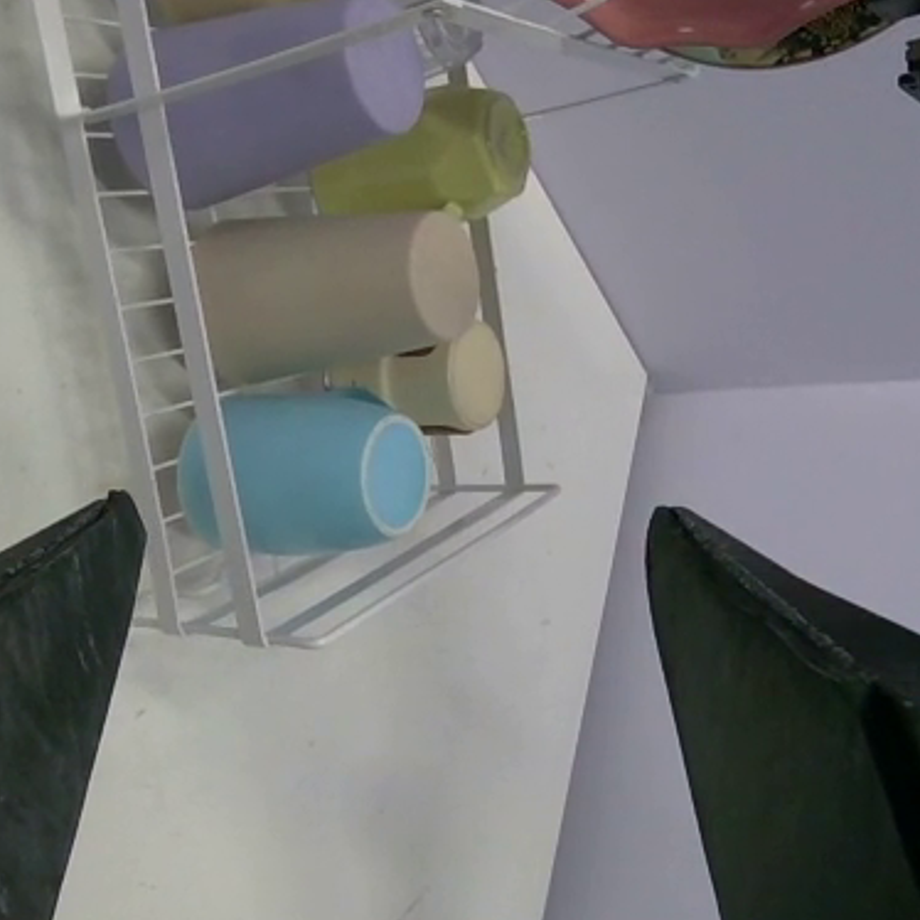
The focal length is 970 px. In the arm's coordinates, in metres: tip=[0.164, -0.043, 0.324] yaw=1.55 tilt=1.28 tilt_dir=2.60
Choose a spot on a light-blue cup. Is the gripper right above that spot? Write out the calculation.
Light-blue cup: at (330, 468)
Going straight down, the gripper lands: left of the picture
Gap right in the picture ≈ 0.221 m
Gap up in the picture ≈ 0.019 m
Picture right, in the arm's axes = (cos(yaw), sin(yaw)) = (cos(1.55), sin(1.55)) = (0.021, 1.000)
Picture up, in the arm's axes = (-sin(yaw), cos(yaw)) = (-1.000, 0.021)
Move = gap right * picture right + gap up * picture up = 0.221 * (0.021, 1.000) + 0.019 * (-1.000, 0.021) = (-0.014, 0.221) m
Goal = tip + move = (0.164, -0.043) + (-0.014, 0.221) = (0.150, 0.178) m
Distance to move = sqrt((-0.014)^2 + 0.221^2) = 0.221 m
Lined up (within 0.02 m)? 0.221 >= 0.02, so no
